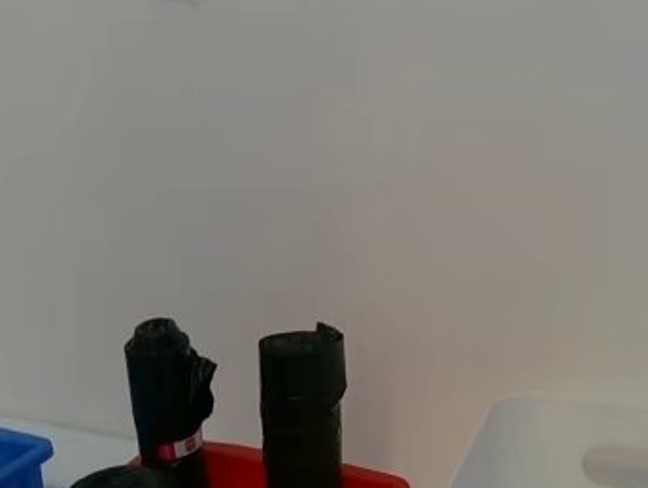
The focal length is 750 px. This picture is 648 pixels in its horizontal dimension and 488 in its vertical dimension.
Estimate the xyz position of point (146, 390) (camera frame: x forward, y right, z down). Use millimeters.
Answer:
(443, -102, 86)

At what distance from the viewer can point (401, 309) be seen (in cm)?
52.2

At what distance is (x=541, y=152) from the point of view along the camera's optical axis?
458mm

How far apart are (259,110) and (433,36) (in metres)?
0.133

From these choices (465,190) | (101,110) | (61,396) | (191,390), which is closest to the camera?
(191,390)

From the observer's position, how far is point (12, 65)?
1.979 feet

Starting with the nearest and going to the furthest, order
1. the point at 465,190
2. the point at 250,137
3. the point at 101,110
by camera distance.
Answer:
the point at 465,190 → the point at 250,137 → the point at 101,110

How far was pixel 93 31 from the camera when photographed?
56.8 cm

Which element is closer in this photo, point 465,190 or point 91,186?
point 465,190

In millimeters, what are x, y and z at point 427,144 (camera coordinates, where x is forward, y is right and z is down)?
(487, 68, -64)

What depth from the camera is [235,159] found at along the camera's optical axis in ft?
1.791

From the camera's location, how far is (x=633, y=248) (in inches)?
17.62

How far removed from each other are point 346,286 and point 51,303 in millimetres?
267

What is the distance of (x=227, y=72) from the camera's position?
533 millimetres

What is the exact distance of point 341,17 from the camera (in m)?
0.491

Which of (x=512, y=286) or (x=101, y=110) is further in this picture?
(x=101, y=110)

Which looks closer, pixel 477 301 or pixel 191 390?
pixel 191 390

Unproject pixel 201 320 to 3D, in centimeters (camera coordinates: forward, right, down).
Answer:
(59.1, -9.4, 6.0)

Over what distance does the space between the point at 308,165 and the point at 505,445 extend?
0.753 ft

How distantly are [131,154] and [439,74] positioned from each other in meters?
0.243

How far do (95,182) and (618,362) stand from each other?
1.341 ft

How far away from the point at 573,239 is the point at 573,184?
0.115 ft

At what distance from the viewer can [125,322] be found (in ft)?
2.039
